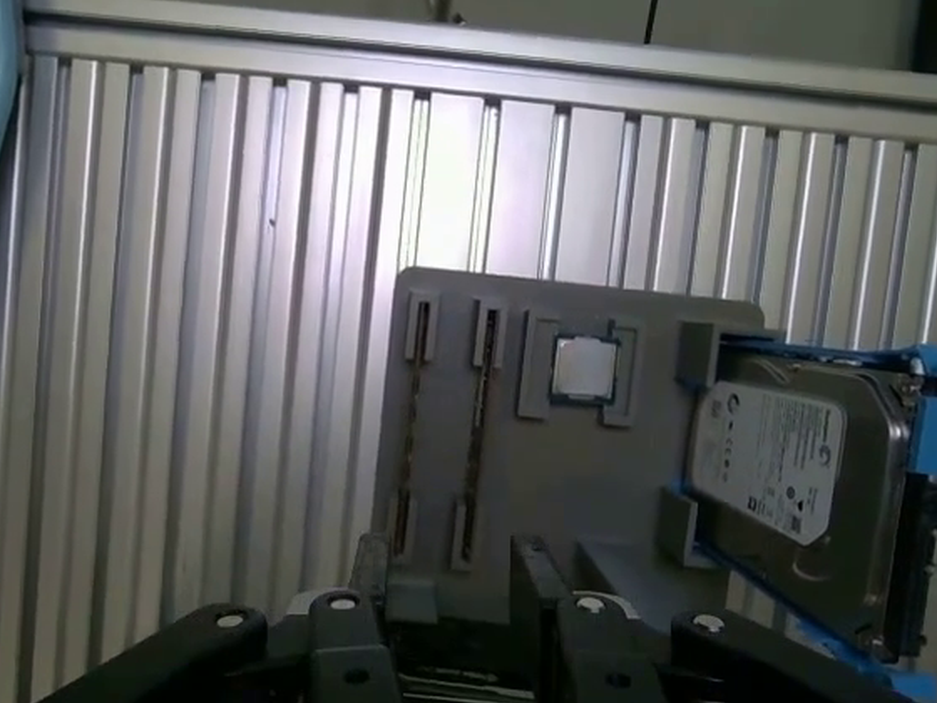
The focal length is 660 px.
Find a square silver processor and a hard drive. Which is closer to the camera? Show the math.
Square silver processor: pixel (583, 367), depth ≈ 35.3 cm
Hard drive: pixel (814, 508), depth ≈ 25.9 cm
Depths: 25.9 < 35.3
Closer: hard drive
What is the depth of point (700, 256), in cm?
36.9
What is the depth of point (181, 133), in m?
0.363
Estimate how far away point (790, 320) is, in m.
0.372
